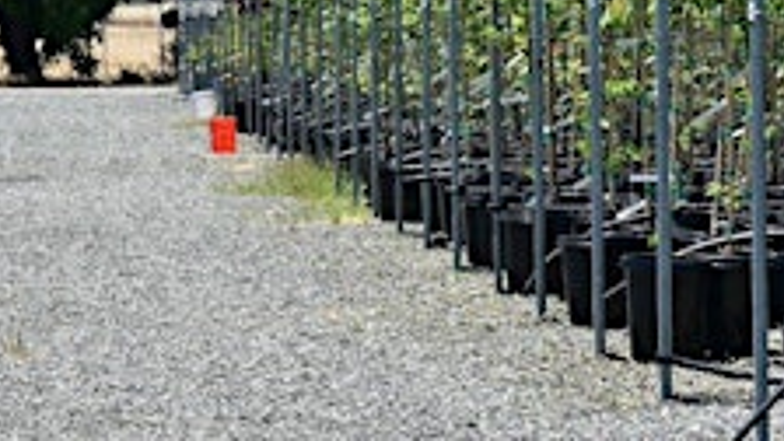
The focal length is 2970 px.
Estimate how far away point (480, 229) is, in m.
15.758
